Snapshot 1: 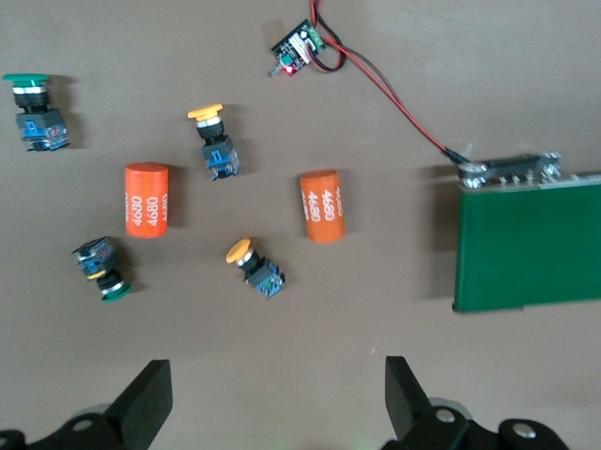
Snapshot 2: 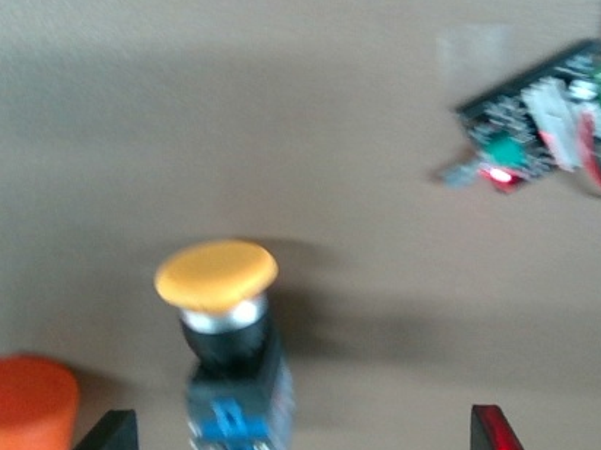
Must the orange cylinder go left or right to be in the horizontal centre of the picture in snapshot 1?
right
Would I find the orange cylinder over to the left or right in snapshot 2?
left
